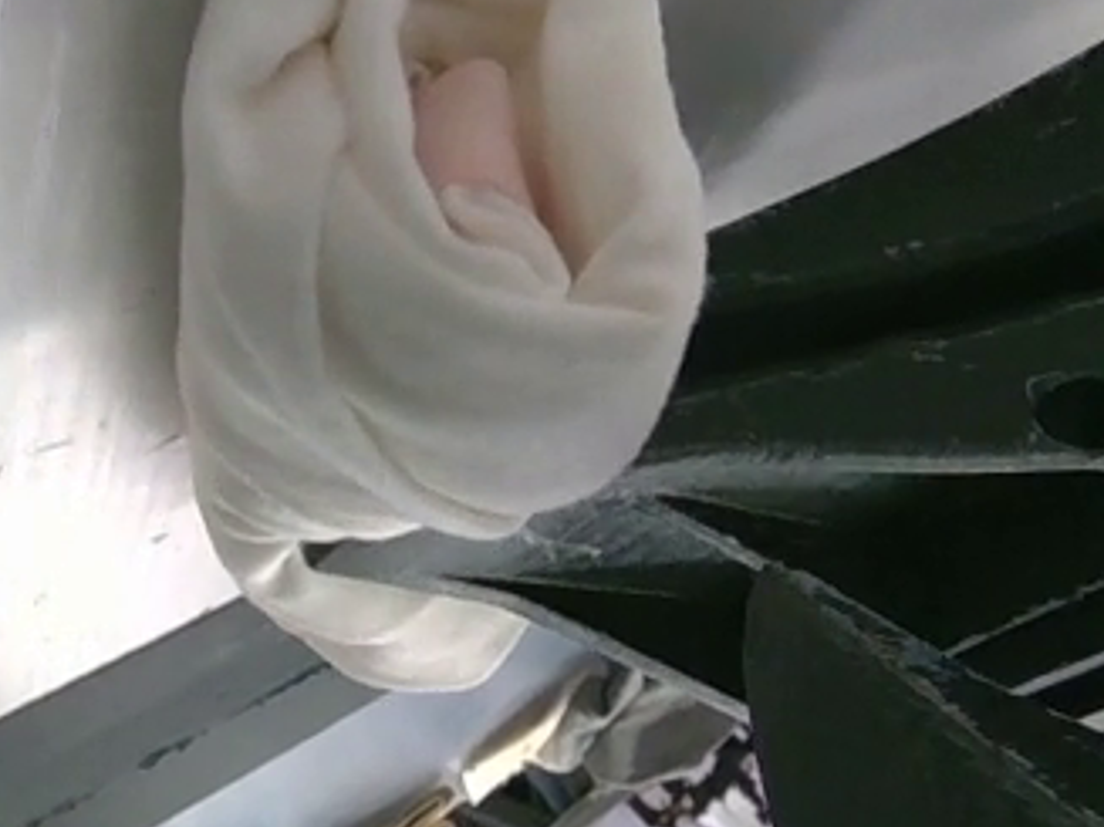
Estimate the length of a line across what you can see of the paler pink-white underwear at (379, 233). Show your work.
Real span: about 4.6 cm
Endpoints: (183, 228), (706, 243)
Apparent span = sqrt((706 - 183)^2 + (243 - 228)^2) = 523 px
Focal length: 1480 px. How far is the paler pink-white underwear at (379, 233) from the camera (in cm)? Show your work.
Distance from the camera = focal length * real span / apparent span = 1480 * 4.6 / 523 = 13.0 cm
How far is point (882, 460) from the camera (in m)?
0.160
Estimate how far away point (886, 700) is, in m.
0.107
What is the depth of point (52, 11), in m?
0.115
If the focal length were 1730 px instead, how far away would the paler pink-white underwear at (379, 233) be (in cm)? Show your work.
Distance from the camera = focal length * real span / apparent span = 1730 * 4.6 / 523 = 15.2 cm
